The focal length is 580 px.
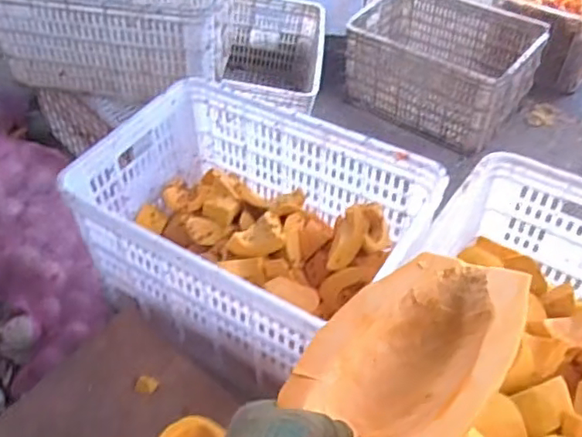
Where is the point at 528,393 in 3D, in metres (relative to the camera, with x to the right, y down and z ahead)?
(0.325, 0.240, 0.826)

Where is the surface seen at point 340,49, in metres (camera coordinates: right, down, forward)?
(0.156, -0.541, 1.862)

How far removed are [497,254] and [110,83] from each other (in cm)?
93.9

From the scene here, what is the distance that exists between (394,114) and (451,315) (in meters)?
1.418

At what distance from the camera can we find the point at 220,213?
104.3cm

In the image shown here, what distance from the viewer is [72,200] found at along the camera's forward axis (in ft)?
2.777

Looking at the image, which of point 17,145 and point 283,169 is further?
point 17,145

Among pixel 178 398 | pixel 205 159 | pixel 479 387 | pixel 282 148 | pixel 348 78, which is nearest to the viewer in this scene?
pixel 479 387

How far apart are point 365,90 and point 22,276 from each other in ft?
3.922

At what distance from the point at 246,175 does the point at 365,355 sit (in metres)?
0.739

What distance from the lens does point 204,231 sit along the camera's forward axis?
1.020 metres

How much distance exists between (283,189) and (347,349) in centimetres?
69.6

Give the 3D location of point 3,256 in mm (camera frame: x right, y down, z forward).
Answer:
(-621, 82, 1215)

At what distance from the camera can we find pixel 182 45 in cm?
123.9

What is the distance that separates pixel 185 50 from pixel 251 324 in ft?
2.290

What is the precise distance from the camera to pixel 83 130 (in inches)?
59.01

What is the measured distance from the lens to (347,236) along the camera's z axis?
0.974m

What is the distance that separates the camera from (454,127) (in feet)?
5.653

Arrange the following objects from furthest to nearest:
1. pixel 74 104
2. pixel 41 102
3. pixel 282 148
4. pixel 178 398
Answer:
1. pixel 41 102
2. pixel 74 104
3. pixel 282 148
4. pixel 178 398

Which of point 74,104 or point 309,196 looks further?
point 74,104

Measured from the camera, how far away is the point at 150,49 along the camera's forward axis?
4.166 feet

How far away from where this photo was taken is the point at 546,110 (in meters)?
1.879

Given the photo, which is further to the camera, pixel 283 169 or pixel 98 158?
pixel 283 169
